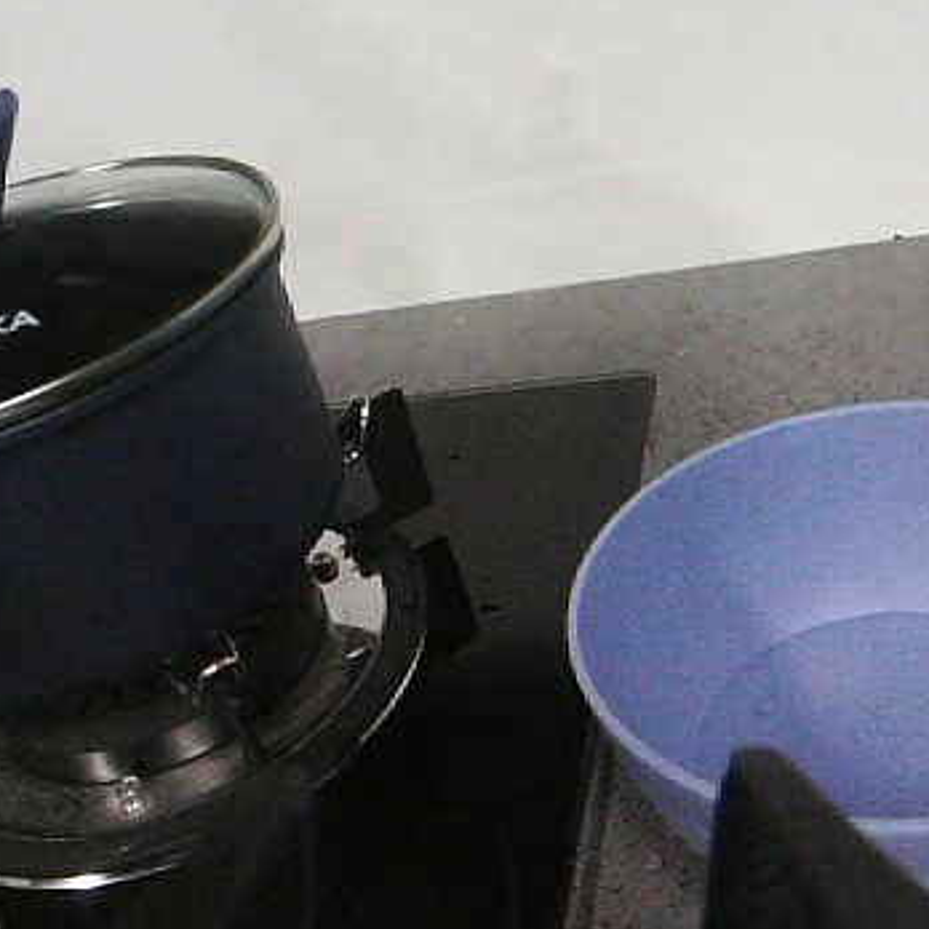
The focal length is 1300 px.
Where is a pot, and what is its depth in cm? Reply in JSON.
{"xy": [17, 444], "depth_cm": 30.0}
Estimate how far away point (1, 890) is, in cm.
37.8
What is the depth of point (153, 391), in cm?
31.4
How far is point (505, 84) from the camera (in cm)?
58.3
